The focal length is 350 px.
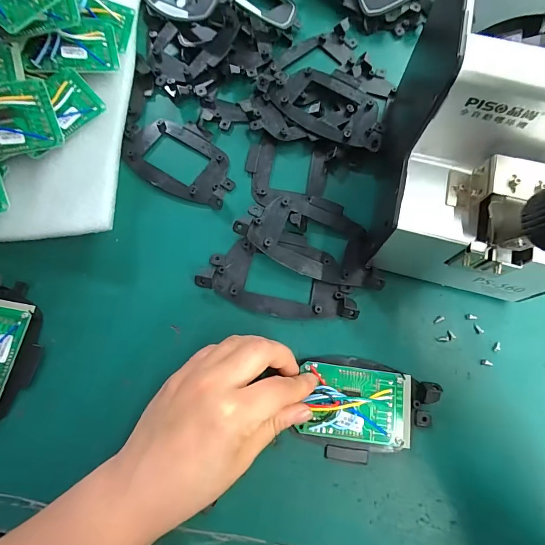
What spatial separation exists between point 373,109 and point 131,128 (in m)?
0.22

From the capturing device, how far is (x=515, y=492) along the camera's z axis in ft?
0.80

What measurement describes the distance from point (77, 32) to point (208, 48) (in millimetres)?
115

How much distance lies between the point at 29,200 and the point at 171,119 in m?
0.14

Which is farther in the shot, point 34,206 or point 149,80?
point 149,80

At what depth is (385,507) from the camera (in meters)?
0.24

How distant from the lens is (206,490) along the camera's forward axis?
0.20 m

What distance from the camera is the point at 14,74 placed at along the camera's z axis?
277mm

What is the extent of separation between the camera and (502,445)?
25.3cm

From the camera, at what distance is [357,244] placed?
29.3 cm

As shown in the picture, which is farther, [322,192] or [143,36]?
[143,36]

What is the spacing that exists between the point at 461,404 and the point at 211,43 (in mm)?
388

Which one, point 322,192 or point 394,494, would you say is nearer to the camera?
point 394,494

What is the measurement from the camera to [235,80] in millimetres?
343

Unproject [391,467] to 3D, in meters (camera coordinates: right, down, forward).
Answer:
(0.085, 0.139, 0.251)

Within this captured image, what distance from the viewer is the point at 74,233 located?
276mm

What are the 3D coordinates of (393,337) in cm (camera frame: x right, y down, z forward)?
(9.6, 5.1, 27.7)

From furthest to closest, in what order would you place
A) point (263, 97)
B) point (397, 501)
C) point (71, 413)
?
point (263, 97)
point (71, 413)
point (397, 501)

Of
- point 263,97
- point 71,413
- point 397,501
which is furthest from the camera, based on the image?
point 263,97

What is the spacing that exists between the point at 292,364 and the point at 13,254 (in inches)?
9.14

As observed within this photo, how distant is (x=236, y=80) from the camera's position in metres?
0.34

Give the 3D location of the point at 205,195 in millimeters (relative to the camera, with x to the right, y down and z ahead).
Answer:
(-58, -67, 306)

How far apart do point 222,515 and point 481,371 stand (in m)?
0.21
